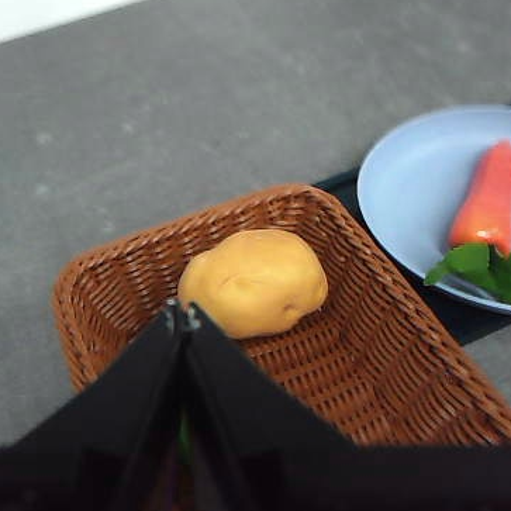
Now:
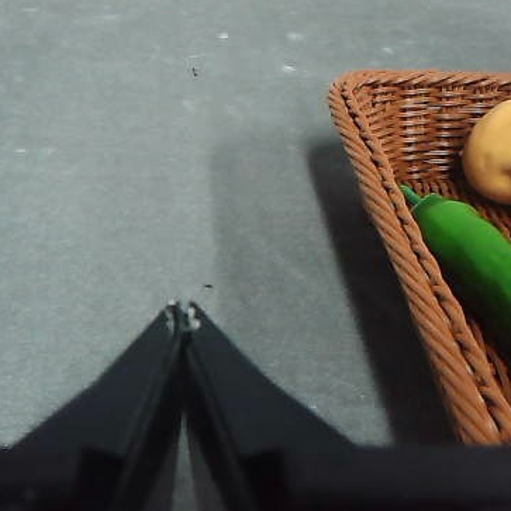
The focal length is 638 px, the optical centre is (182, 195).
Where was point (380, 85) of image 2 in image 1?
[99, 265]
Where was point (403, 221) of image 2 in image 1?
hidden
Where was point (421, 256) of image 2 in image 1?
hidden
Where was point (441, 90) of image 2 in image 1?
[151, 249]
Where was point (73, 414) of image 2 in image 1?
on the gripper
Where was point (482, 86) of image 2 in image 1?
[182, 233]
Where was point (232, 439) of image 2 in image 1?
on the gripper
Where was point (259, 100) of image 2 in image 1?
[20, 250]
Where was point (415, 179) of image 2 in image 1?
hidden
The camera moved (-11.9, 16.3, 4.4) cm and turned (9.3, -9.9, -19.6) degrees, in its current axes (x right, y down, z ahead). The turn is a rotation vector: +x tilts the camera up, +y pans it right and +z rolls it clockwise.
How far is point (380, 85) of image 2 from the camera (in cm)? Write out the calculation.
Match in image 1: (99, 265)
Lens distortion: small
Without the rotation = (99, 265) rotated by (-9.3, 9.9, 19.6) degrees = (170, 355)
Parallax in y = 355 - 85 = 270 px
Pixels from centre = 355 - 195 = 160 px
Depth = (focal length × move down - pixels from centre × move ahead) / parallax = (638 × 16.3 - 160 × 4.4) / 270 = (10399.4 - 704) / 270 = 9695.4 / 270 = 35.9 cm
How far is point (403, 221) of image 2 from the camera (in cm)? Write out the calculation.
Match in image 1: hidden, so can't triangulate
Depth ≈ 25.2 cm
